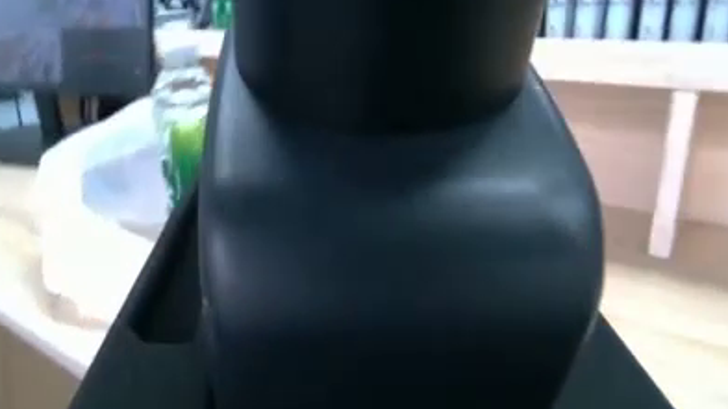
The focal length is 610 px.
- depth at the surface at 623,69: 53 cm
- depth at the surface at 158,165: 62 cm
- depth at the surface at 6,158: 98 cm
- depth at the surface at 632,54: 55 cm
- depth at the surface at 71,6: 89 cm
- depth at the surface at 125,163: 61 cm
